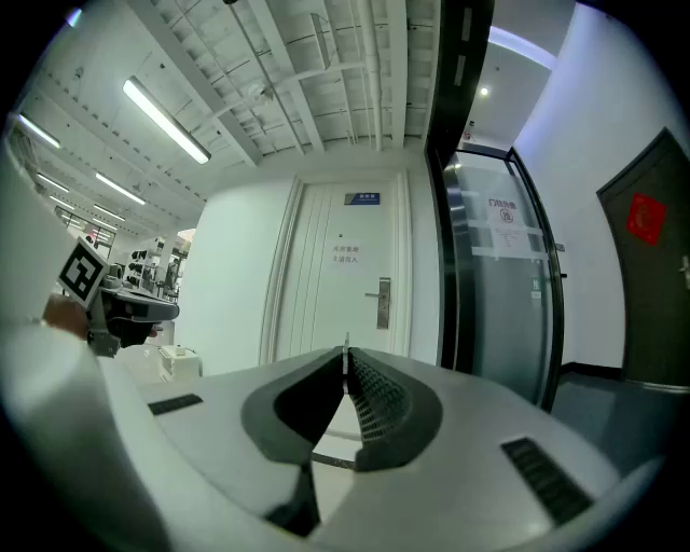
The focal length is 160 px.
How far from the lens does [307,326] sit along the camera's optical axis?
107.0cm

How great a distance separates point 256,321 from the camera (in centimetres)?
110.1

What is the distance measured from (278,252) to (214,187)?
1.688m

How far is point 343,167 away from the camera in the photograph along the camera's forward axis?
1.517 metres

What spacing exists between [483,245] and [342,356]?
1.293 meters

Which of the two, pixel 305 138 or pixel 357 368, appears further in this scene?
pixel 305 138

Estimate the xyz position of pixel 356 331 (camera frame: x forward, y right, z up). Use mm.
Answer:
(1032, 63, -390)

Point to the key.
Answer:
(345, 344)

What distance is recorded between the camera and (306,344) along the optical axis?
1031 mm

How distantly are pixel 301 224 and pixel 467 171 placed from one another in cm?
160.4

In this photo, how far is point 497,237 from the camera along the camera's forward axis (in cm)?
94.1

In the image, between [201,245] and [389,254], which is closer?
[389,254]

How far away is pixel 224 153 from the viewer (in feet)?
5.082

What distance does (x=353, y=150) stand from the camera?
1614 millimetres

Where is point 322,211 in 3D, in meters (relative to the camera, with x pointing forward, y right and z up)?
(1.367, -0.208, 0.528)

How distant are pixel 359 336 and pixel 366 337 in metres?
0.043

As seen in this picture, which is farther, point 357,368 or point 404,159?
point 404,159

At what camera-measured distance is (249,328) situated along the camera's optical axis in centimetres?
109.2
